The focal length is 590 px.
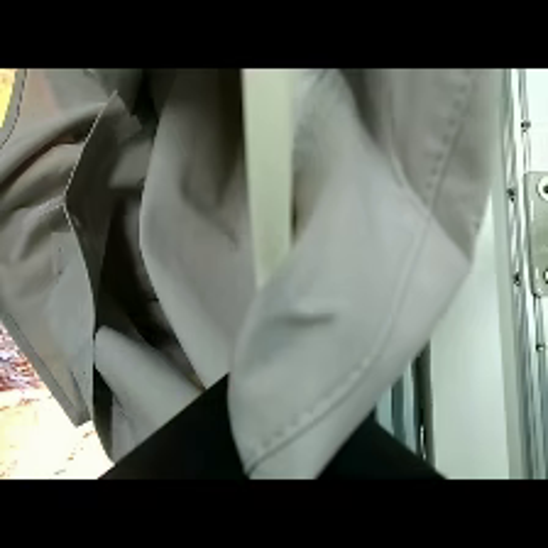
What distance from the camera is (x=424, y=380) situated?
1.481 ft

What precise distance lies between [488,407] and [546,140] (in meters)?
0.22

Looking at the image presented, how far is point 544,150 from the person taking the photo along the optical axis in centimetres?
47.9

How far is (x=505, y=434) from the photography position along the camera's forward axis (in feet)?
1.50

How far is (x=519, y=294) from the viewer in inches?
18.29

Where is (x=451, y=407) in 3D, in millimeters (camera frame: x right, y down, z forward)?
(150, 95, 451)

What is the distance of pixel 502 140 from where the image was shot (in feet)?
1.56

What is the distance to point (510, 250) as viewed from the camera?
18.52 inches

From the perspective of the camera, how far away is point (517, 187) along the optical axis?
471 mm

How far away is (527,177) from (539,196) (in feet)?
0.06

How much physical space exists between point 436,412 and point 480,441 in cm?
4.2

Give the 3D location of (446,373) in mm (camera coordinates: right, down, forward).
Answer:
(147, 69, 453)

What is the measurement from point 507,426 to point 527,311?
0.09m

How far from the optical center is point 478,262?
46.7 centimetres

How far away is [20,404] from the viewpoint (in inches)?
15.48

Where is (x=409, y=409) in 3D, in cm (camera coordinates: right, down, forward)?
(11.7, 9.6, 44.7)

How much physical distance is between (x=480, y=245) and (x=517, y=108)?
4.63 inches

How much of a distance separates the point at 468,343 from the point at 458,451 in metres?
0.08
